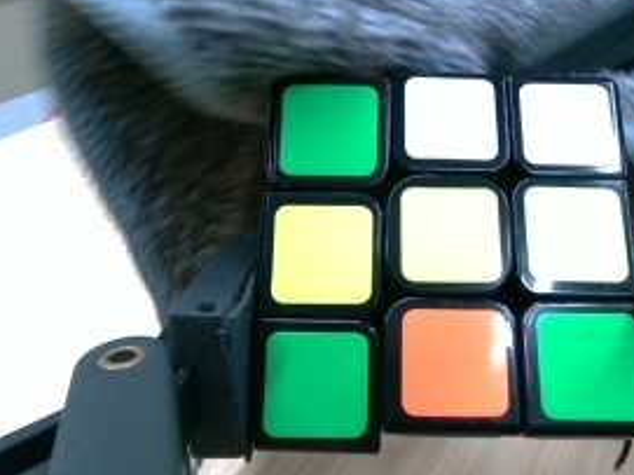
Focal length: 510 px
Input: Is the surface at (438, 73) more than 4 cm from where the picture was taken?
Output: yep
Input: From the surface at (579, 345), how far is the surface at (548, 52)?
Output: 7.5 cm
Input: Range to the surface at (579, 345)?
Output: 7.7 cm
